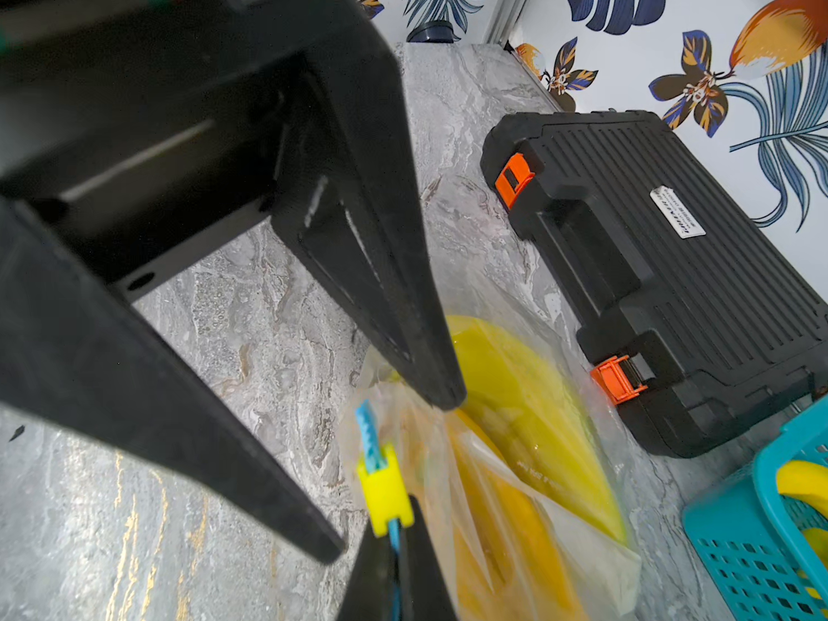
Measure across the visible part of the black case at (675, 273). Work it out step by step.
True size ≈ 35.2 cm
Edges: (582, 114), (762, 419)
Apparent size = sqrt((762 - 582)^2 + (419 - 114)^2) = 354 px
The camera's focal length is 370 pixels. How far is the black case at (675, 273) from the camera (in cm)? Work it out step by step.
Depth = focal length * true size / apparent size = 370 * 35.2 / 354 = 36.8 cm
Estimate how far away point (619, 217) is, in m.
0.388
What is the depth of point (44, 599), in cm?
21.1
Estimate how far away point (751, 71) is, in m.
0.434
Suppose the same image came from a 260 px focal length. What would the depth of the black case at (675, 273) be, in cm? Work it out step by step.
Depth = focal length * true size / apparent size = 260 * 35.2 / 354 = 25.9 cm
